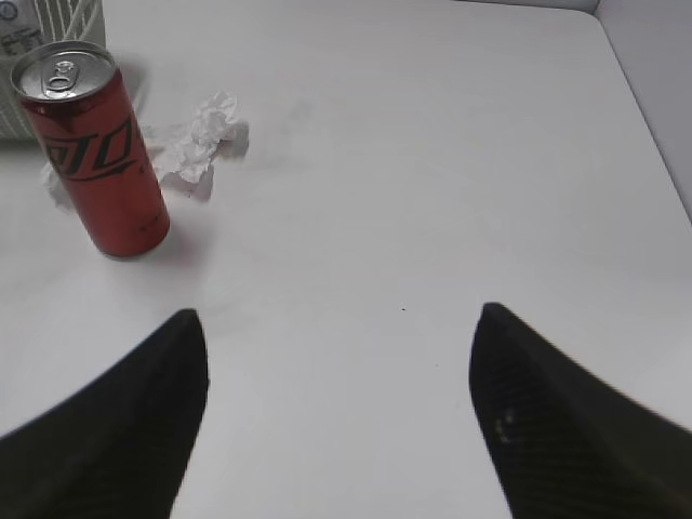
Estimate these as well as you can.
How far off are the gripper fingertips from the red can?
Approximately 24.4 cm.
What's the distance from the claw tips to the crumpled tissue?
Approximately 36.5 cm.
